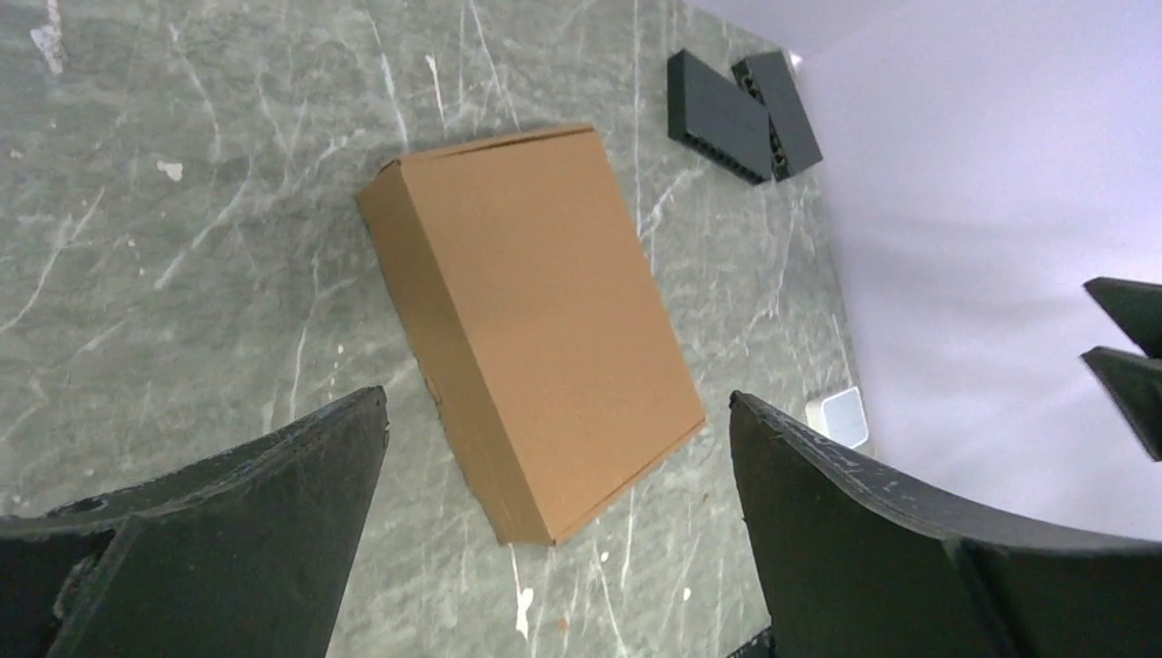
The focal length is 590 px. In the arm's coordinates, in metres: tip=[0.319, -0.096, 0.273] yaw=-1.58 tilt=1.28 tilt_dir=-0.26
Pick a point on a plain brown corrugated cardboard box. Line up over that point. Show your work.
Plain brown corrugated cardboard box: at (526, 295)
Where the gripper would land: (286, 462)
Offset right in the image ≈ 0.119 m
Offset up in the image ≈ 0.114 m
Image right, in the arm's axes = (cos(yaw), sin(yaw)) = (cos(-1.58), sin(-1.58)) = (-0.009, -1.000)
Image up, in the arm's axes = (-sin(yaw), cos(yaw)) = (1.000, -0.009)
Move = offset right × image right + offset up × image up = 0.119 × (-0.009, -1.000) + 0.114 × (1.000, -0.009) = (0.113, -0.120) m
Goal = tip + move = (0.319, -0.096) + (0.113, -0.120) = (0.432, -0.216) m
Length of the move = √(0.113² + (-0.120)²) = 0.165 m
Lined up to begin with (within 0.02 m)? 0.165 ≥ 0.02, so no
